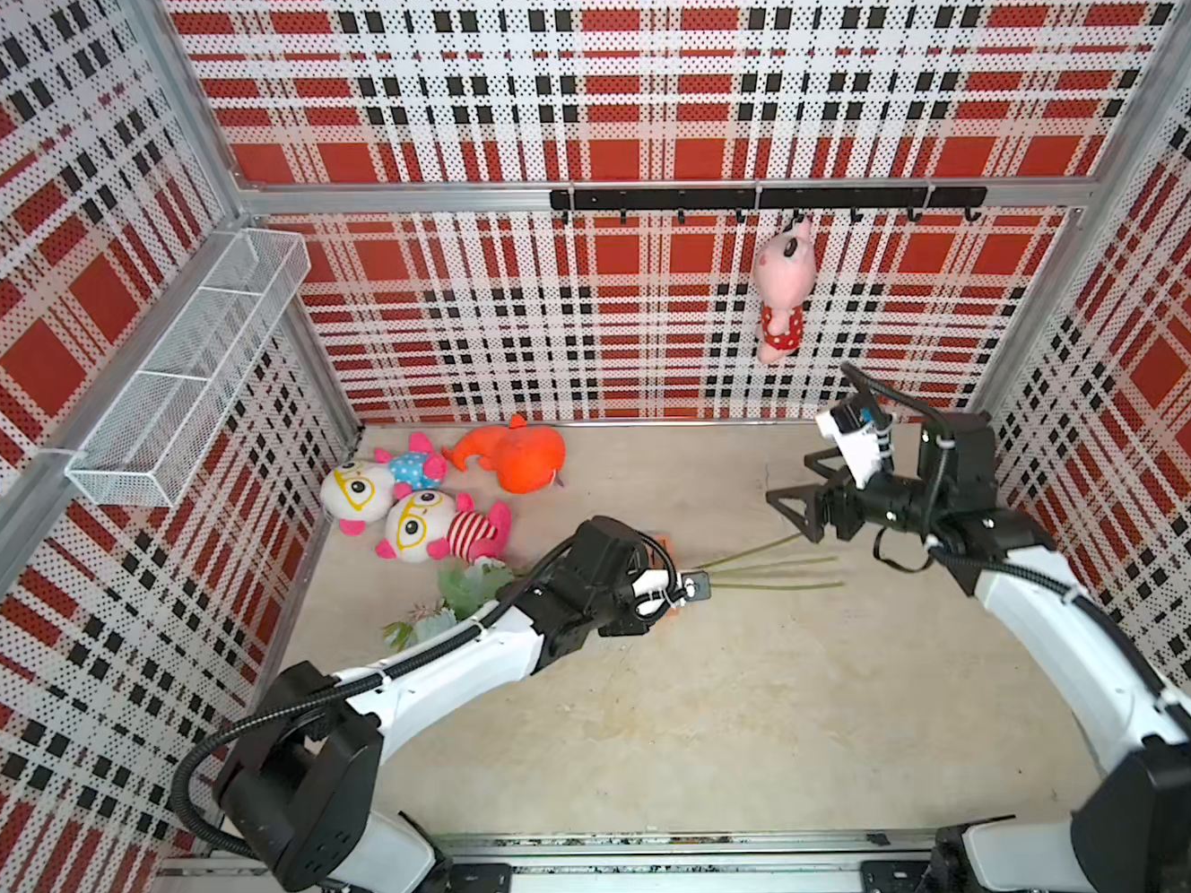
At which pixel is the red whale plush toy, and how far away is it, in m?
(524, 456), 1.098 m
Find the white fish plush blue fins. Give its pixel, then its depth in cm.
(354, 490), 104.6 cm
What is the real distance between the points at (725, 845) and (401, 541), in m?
0.619
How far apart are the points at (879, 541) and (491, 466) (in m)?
0.669
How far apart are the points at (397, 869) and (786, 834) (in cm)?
45.7
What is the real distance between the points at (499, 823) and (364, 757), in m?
0.461
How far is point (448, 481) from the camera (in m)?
1.159
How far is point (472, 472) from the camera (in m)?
1.169
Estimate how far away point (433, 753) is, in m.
0.857
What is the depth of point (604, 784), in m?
0.838
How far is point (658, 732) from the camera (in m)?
0.876
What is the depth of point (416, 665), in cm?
49.5
